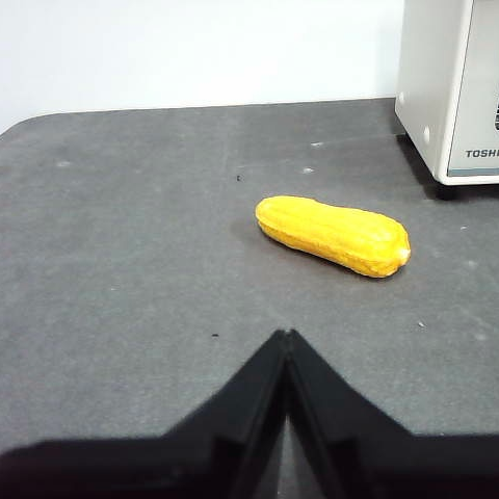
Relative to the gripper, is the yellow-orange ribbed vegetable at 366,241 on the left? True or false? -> false
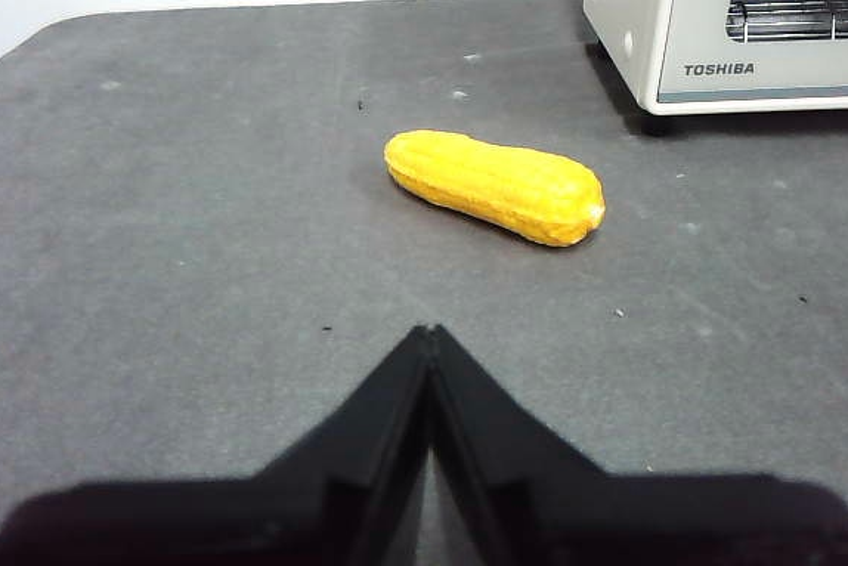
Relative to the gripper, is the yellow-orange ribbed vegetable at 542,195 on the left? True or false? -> false
